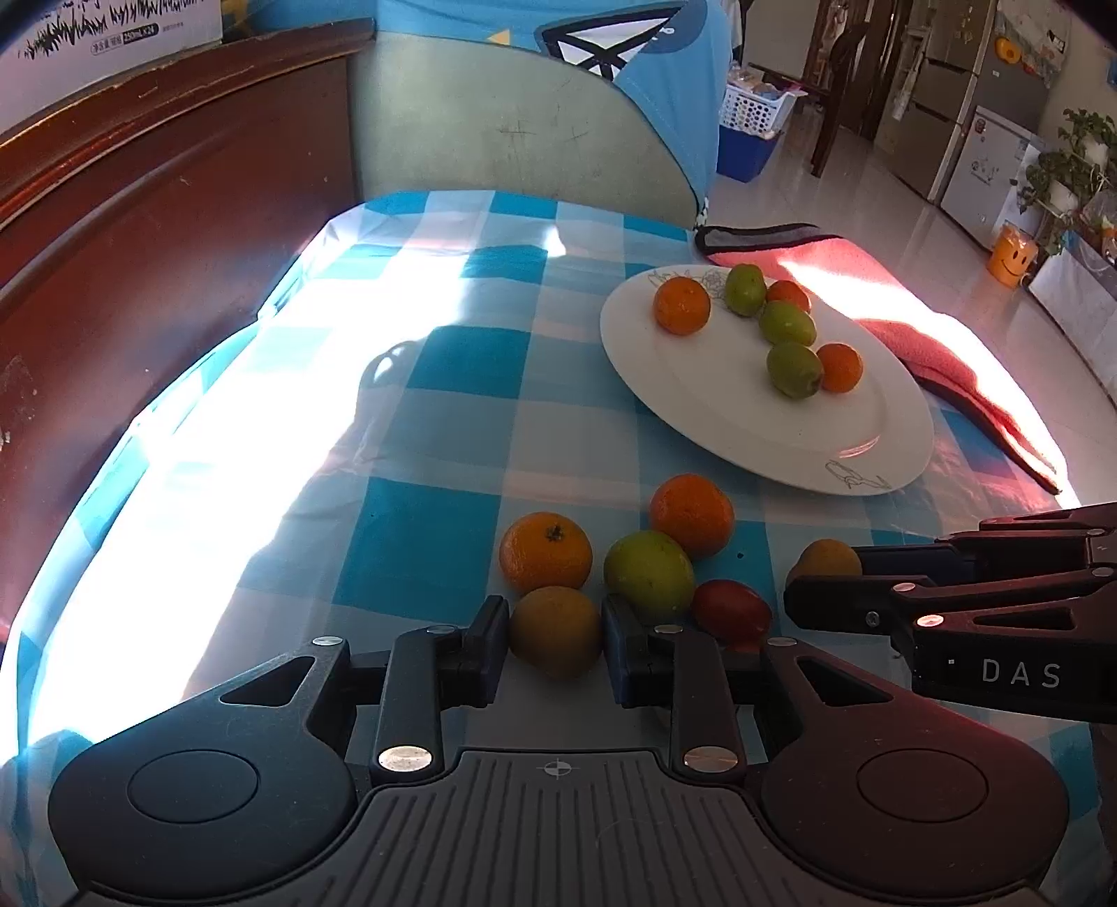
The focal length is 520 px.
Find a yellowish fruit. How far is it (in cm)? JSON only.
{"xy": [556, 625], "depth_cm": 13.6}
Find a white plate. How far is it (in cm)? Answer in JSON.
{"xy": [866, 439], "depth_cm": 24.2}
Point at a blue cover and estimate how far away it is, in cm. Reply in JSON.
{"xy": [664, 51], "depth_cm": 29.3}
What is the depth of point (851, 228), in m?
1.424
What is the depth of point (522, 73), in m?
0.318
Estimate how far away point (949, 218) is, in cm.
198.6
